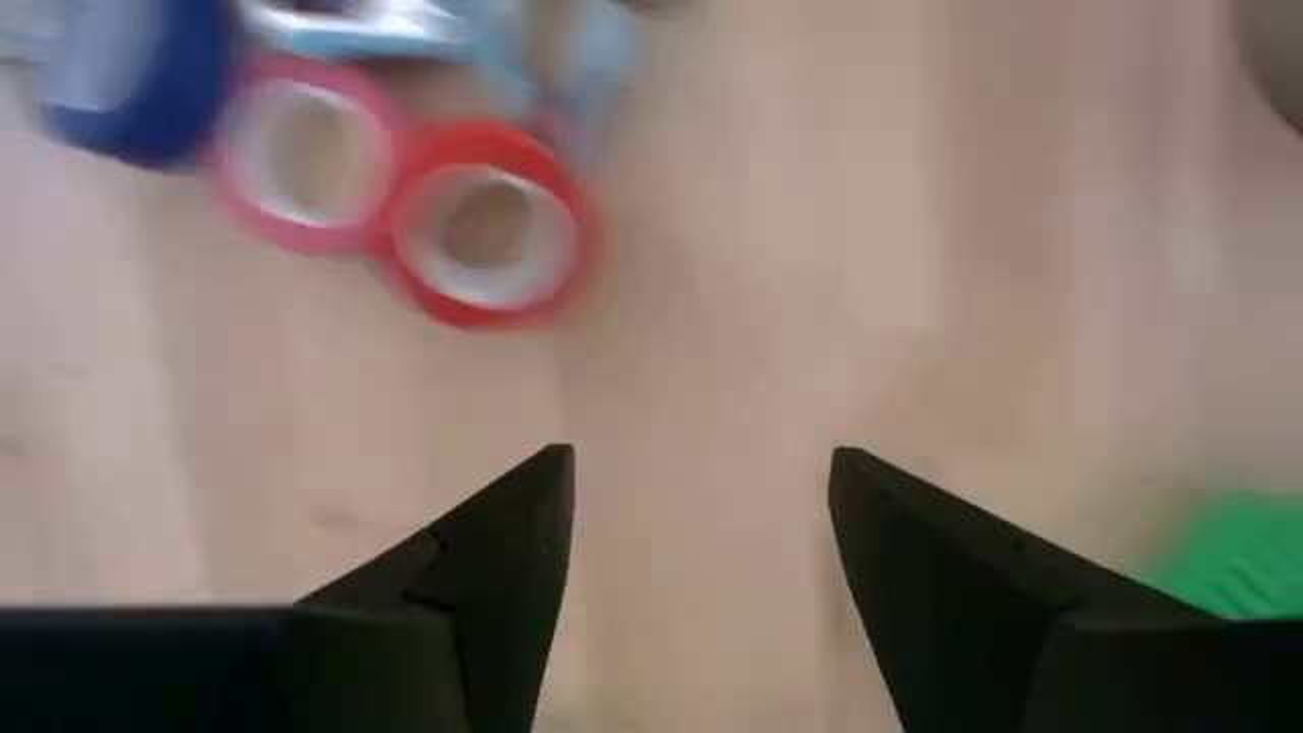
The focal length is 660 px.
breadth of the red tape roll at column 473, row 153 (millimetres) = 61
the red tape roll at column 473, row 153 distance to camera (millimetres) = 190
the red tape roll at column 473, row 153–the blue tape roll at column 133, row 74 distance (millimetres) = 95
